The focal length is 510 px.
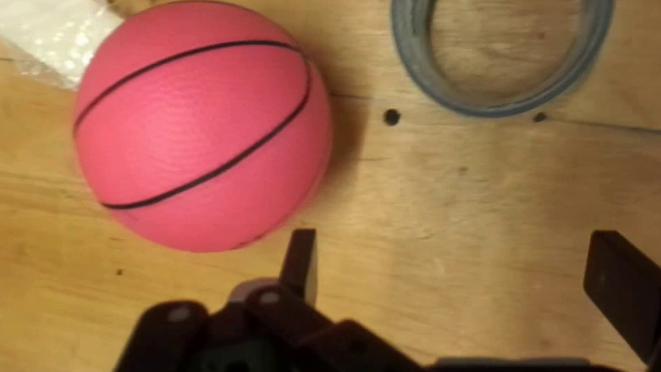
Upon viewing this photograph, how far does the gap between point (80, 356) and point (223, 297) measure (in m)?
0.14

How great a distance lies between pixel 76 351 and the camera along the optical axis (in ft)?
1.31

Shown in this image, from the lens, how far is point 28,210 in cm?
39.1

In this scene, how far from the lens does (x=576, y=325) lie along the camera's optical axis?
265 mm

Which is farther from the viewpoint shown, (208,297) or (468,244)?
(208,297)

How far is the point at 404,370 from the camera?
0.09 m

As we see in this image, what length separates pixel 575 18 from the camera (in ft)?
0.78

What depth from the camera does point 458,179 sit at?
10.73 inches

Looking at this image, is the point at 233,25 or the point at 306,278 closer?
the point at 306,278

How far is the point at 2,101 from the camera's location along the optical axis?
38.0 centimetres

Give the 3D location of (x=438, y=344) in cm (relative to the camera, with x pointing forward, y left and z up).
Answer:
(29.4, -6.3, -9.3)

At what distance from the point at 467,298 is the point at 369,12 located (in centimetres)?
16.8

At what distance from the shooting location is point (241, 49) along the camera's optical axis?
205 millimetres

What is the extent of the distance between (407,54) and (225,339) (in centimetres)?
15.5

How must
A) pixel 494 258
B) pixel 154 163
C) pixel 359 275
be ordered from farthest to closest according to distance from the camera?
pixel 359 275
pixel 494 258
pixel 154 163

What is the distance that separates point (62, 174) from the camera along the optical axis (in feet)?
1.22

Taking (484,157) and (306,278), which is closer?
(306,278)

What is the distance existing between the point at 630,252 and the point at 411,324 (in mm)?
179

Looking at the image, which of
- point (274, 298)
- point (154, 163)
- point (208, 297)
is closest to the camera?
point (274, 298)

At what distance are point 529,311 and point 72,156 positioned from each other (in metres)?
0.32

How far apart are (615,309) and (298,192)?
0.436 ft

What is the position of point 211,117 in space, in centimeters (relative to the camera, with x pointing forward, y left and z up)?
(19.8, 4.6, 2.6)

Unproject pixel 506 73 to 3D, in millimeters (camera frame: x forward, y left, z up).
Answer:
(253, -90, 58)
